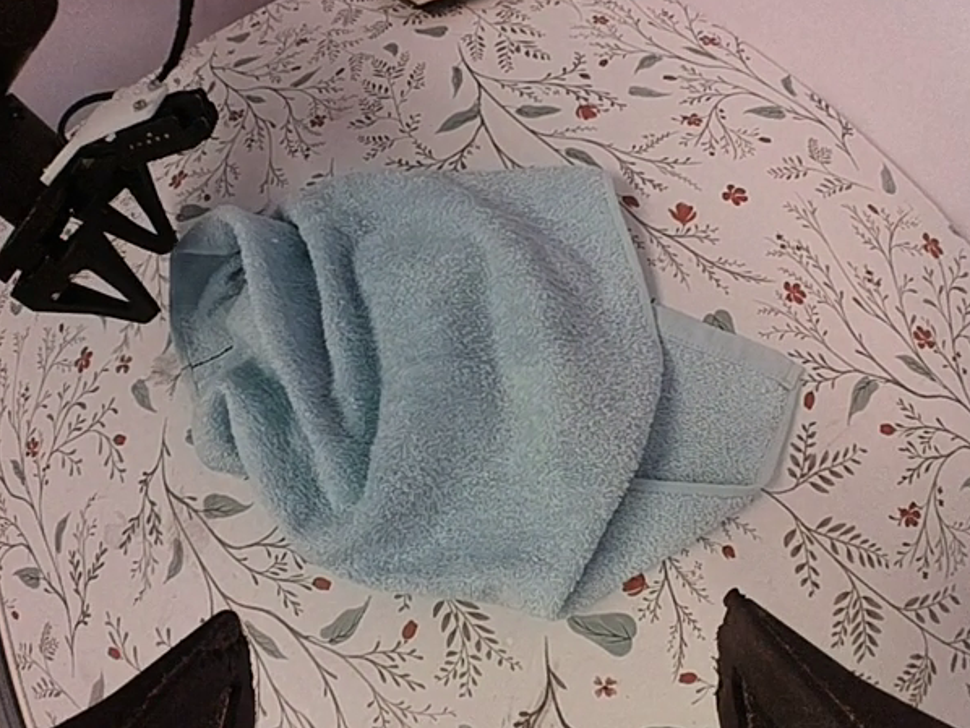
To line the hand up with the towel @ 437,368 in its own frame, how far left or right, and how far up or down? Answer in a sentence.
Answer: The gripper should go 19 mm to the left and 21 mm down.
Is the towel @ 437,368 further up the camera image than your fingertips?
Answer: Yes.
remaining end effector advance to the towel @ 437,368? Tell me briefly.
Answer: About 160 mm along the axis.
